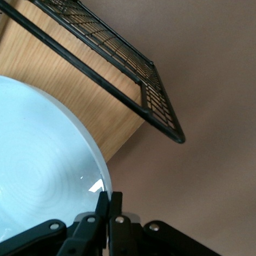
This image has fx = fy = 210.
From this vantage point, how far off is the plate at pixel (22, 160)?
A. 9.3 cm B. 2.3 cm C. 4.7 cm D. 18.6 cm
D
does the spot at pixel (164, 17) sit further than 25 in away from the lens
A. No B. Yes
A
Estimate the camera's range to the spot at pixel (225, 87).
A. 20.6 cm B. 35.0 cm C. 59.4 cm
B
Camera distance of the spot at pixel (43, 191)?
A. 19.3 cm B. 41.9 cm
A
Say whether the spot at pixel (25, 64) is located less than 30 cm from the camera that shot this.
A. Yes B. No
A
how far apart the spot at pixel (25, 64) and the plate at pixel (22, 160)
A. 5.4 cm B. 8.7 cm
B
